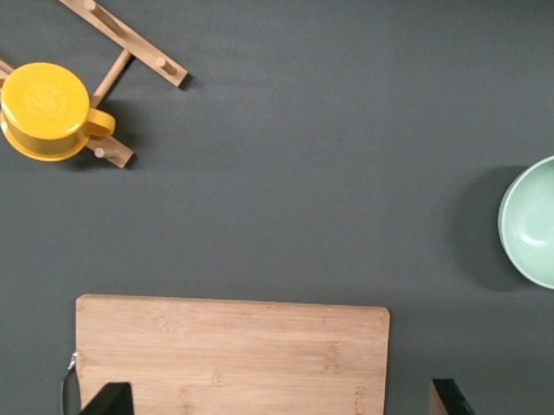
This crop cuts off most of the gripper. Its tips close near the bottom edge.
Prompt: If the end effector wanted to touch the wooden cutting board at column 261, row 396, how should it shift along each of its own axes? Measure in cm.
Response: 4.9 cm left / 15.8 cm down / 36.8 cm forward

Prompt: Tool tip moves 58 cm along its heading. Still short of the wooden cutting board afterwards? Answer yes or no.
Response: no

